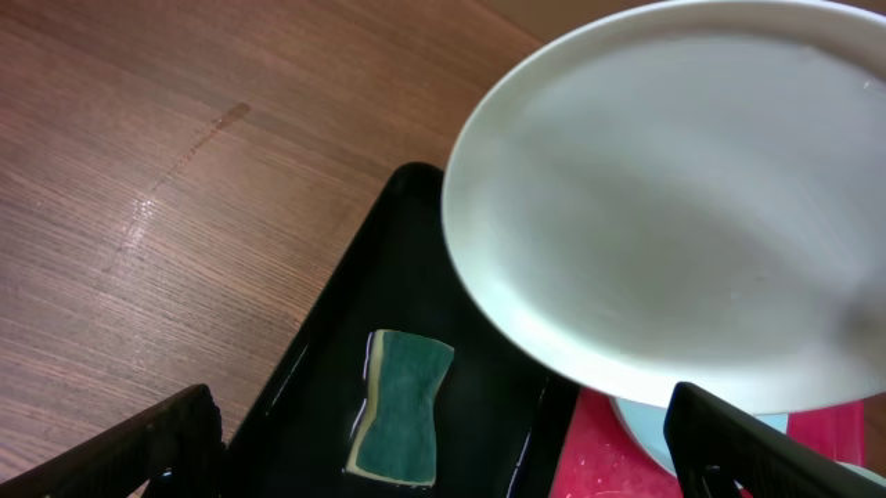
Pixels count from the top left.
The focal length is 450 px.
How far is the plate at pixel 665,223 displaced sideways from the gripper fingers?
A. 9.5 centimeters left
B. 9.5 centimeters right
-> B
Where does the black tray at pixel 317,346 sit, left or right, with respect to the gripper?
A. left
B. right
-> A
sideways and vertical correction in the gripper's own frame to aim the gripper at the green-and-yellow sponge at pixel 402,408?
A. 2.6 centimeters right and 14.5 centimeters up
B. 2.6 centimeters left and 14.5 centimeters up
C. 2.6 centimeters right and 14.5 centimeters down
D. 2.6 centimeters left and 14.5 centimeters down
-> D
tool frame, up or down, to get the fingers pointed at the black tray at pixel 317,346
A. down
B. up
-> A
